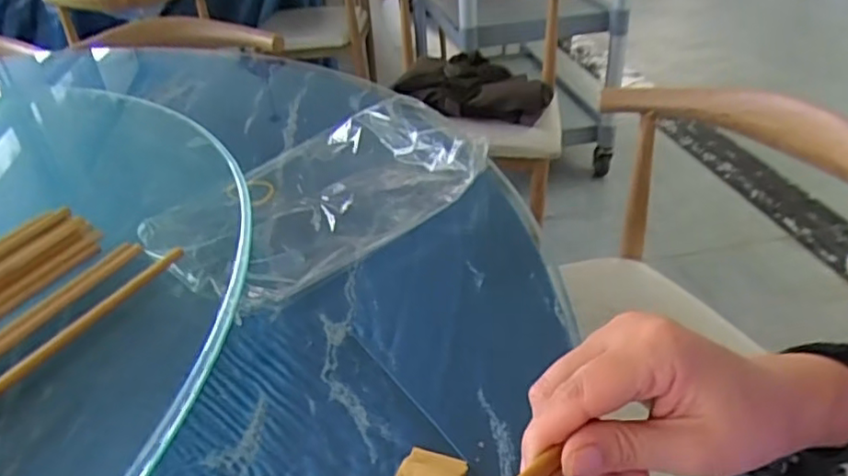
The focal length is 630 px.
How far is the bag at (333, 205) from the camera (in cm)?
55.7
